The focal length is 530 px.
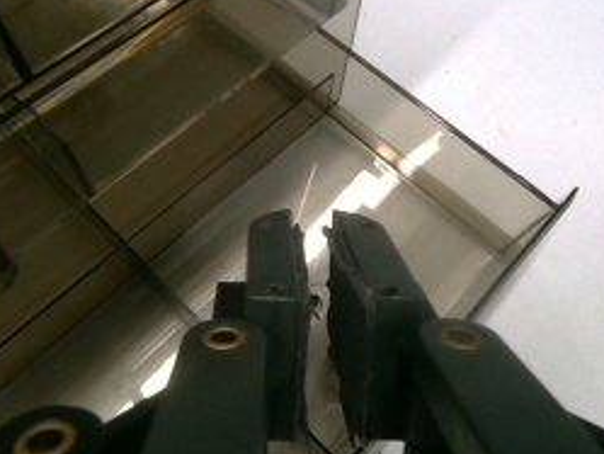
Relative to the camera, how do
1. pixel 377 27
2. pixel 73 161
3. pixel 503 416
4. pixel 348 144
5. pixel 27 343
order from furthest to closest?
pixel 377 27, pixel 348 144, pixel 27 343, pixel 73 161, pixel 503 416

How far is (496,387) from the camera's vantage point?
0.063 m

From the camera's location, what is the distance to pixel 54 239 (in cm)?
9.7

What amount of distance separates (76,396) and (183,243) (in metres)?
0.045

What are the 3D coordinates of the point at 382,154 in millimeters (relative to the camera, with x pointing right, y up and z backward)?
(23, 21, -157)

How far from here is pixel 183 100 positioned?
0.102 m

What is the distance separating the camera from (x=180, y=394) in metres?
0.060

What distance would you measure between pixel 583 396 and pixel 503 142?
0.244 feet

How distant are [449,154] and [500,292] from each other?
0.144ft

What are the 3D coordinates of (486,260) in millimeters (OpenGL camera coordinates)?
(49, -9, -145)

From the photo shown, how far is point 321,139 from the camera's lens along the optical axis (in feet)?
0.514

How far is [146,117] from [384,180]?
0.252ft

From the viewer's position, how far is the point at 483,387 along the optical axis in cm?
6.3

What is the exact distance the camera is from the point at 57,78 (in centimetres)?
7.5

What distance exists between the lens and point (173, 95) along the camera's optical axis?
0.099 meters

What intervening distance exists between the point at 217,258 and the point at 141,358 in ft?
0.102

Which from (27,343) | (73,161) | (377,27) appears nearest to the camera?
(73,161)

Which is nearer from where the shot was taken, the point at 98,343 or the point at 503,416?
the point at 503,416

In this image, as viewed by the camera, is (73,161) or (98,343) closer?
(73,161)

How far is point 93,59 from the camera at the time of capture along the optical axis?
78 mm

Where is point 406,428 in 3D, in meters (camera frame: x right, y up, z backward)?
(0.015, -0.030, -0.079)

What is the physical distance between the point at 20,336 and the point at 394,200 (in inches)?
3.96

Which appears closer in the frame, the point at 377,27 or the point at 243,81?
the point at 243,81
